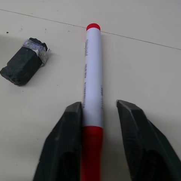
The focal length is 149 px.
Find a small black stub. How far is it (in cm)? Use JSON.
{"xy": [23, 66], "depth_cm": 11.7}
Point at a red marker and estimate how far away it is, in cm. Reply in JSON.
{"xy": [92, 75], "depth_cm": 11.5}
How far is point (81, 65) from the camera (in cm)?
13.8
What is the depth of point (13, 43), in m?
0.15
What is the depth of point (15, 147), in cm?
10.0
